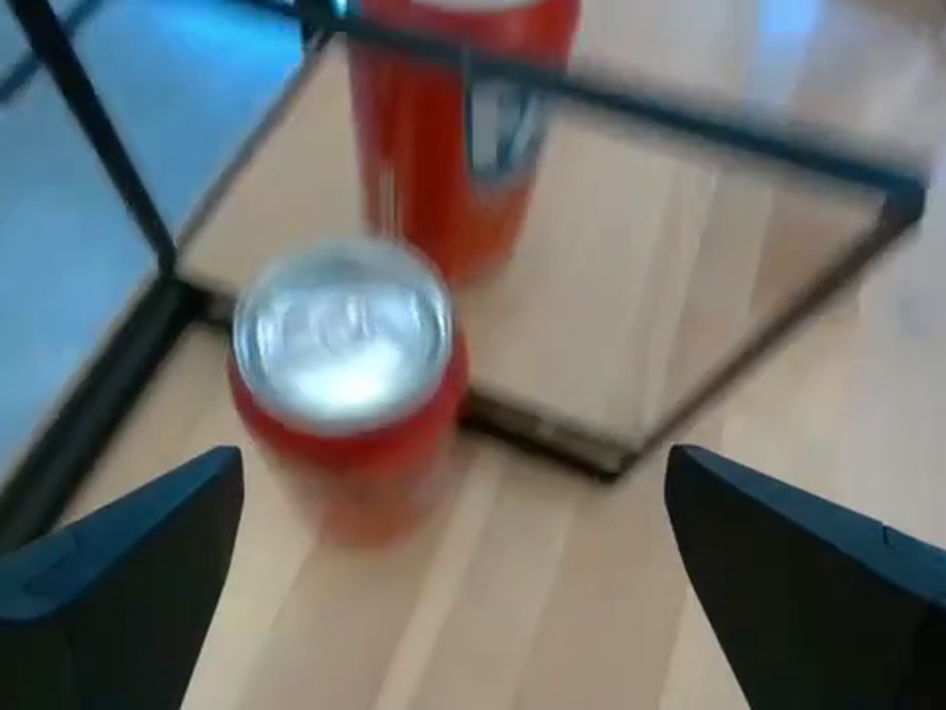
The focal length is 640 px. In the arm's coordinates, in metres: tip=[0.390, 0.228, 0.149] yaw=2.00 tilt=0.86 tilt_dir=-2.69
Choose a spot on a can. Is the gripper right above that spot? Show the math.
Can: pixel (349, 346)
Where the gripper would land: (423, 611)
Offset right in the picture ≈ -0.019 m
Offset up in the picture ≈ 0.044 m
Picture right, in the arm's axes = (cos(yaw), sin(yaw)) = (cos(2.00), sin(2.00)) = (-0.416, 0.909)
Picture up, in the arm's axes = (-sin(yaw), cos(yaw)) = (-0.909, -0.416)
Move = offset right × picture right + offset up × picture up = -0.019 × (-0.416, 0.909) + 0.044 × (-0.909, -0.416) = (-0.032, -0.036) m
New position = tip + move = (0.390, 0.228) + (-0.032, -0.036) = (0.358, 0.192) m
Length of the move = √((-0.032)² + (-0.036)²) = 0.048 m
Lined up (within 0.02 m)? 0.048 ≥ 0.02, so no
